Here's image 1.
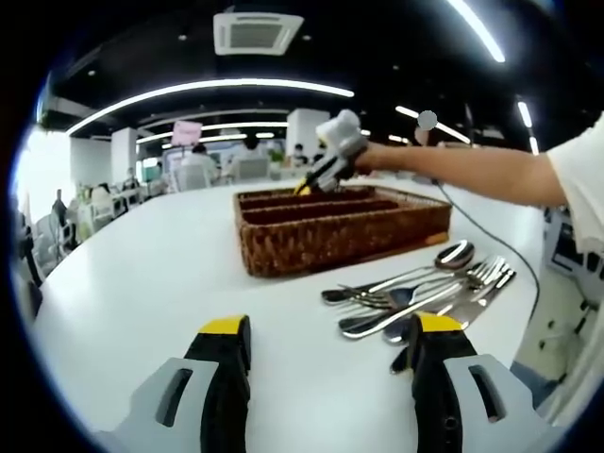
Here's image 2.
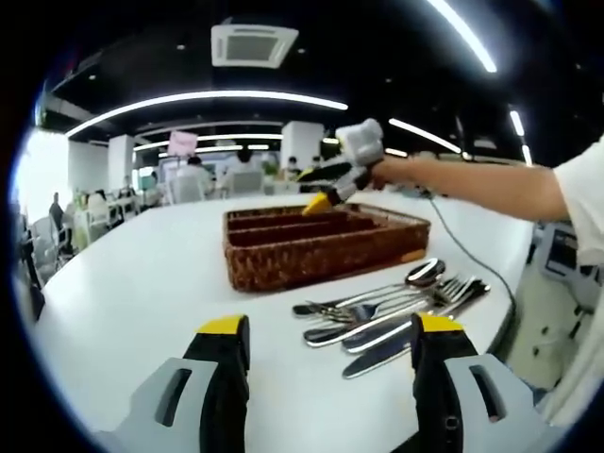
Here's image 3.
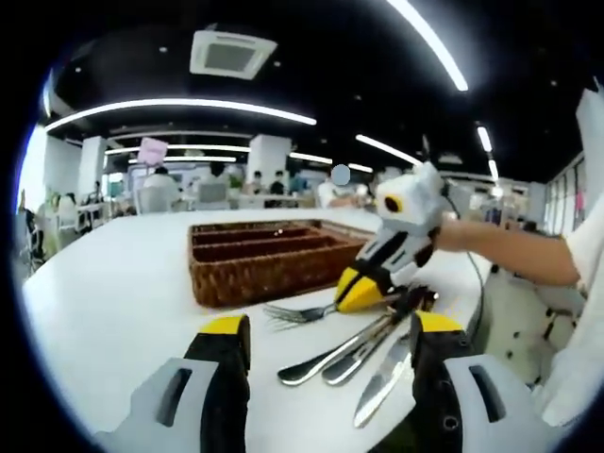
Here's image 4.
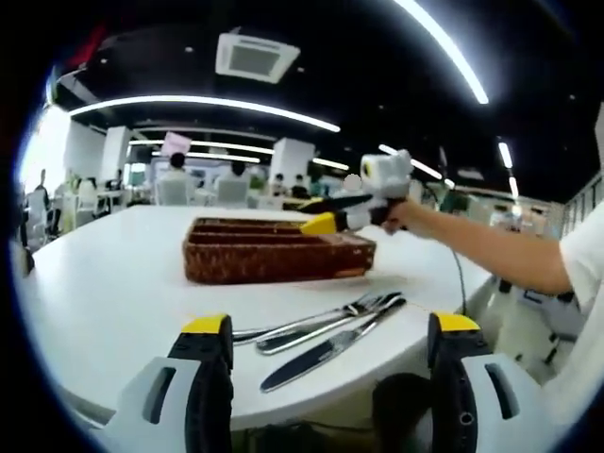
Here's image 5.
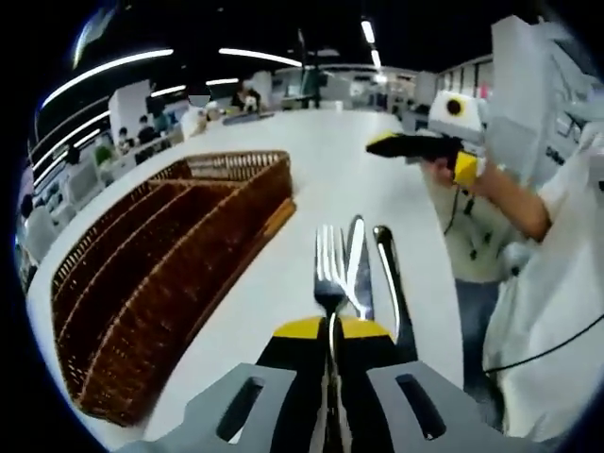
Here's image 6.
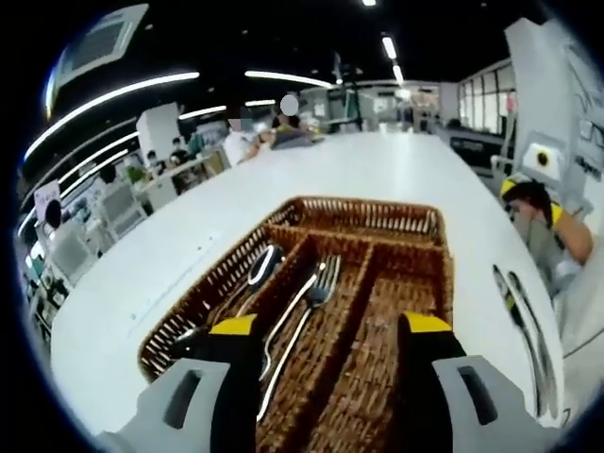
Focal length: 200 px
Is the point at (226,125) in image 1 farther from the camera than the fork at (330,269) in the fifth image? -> Yes
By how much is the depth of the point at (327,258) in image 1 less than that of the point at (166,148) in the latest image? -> 244.8 centimetres
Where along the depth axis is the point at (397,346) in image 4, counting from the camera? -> 16.6 centimetres
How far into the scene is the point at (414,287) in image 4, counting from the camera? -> 31.6 centimetres
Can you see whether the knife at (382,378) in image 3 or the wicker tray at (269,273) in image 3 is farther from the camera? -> The wicker tray
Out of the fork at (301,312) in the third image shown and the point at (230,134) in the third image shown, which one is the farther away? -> The point at (230,134) in the third image shown
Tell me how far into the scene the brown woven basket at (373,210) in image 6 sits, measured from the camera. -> 30.5 centimetres
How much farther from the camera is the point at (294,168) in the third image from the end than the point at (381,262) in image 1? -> 410.8 centimetres
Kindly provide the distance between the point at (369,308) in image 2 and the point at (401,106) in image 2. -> 414.5 centimetres
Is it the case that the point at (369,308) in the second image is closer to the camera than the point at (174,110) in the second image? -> Yes
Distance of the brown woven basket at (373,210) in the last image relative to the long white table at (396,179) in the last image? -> 26.2 centimetres
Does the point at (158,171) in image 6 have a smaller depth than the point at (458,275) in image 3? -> No
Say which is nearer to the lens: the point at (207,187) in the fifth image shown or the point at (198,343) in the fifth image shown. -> The point at (198,343) in the fifth image shown
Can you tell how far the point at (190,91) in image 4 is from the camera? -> 229.3 centimetres
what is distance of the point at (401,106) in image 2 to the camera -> 310.2 centimetres
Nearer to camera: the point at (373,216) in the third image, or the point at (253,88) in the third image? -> The point at (373,216) in the third image
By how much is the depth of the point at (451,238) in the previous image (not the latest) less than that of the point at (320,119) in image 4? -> 234.2 centimetres
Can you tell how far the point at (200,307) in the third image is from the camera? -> 18.6 centimetres
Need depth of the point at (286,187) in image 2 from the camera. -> 291.5 centimetres
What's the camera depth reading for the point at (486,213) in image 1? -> 50.6 centimetres
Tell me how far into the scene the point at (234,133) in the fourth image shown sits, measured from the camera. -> 406.6 centimetres
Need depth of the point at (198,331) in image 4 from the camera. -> 7.8 centimetres
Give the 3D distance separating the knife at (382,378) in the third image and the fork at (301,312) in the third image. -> 11.5 centimetres
